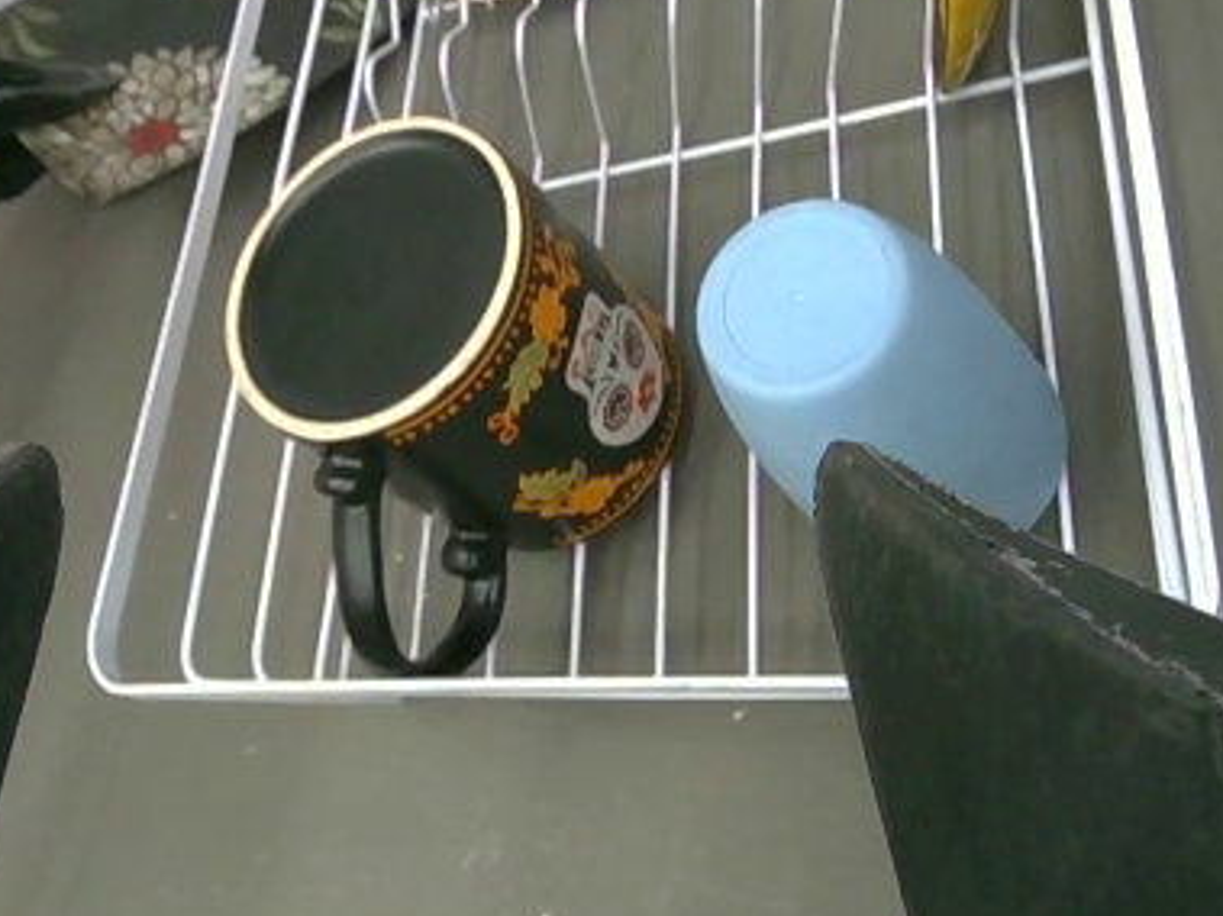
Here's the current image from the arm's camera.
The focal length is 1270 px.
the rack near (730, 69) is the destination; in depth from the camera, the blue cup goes farther
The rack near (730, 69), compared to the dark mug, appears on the right side in the image.
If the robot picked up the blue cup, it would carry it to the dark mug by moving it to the left in the frame.
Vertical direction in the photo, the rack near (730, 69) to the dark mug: down.
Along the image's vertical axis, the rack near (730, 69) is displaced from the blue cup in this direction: up.
